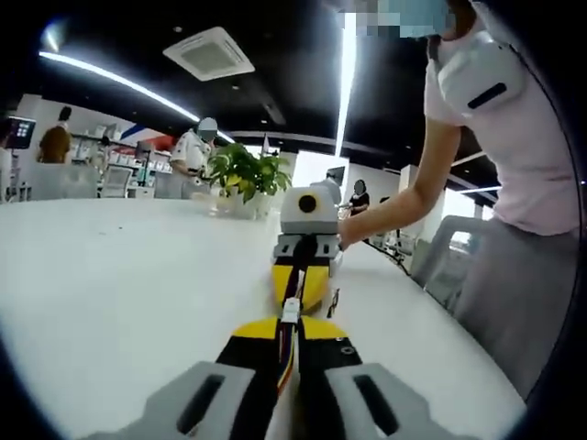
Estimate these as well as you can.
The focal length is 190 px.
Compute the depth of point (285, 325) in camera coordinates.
That's 11.3 cm.
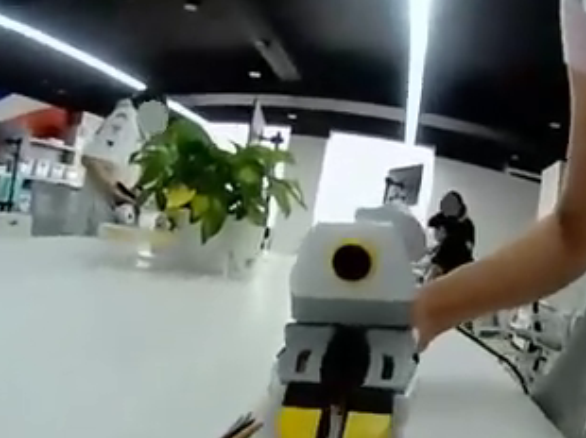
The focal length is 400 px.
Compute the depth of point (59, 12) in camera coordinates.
That's 340.1 cm.
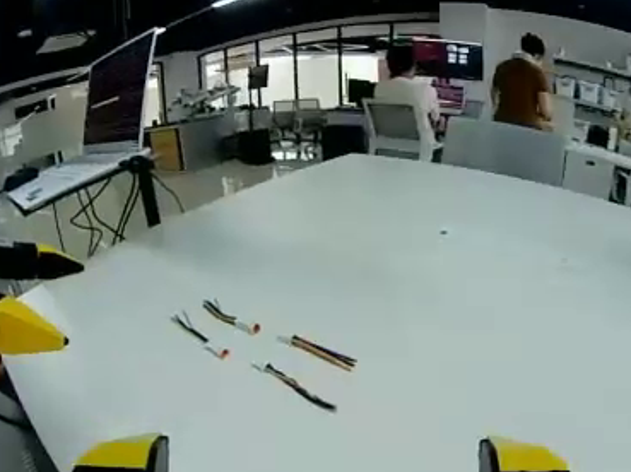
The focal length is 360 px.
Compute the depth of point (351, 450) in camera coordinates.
That's 22.3 cm.
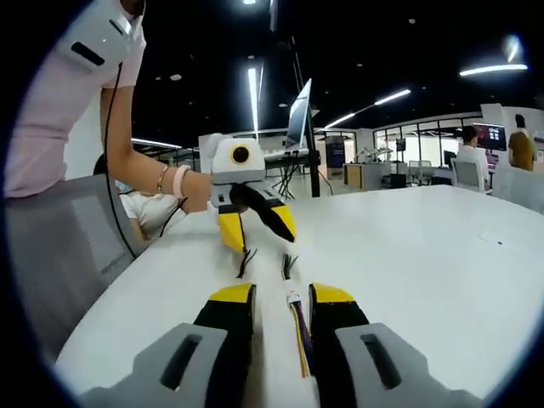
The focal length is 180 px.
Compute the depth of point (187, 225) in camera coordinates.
That's 39.7 cm.
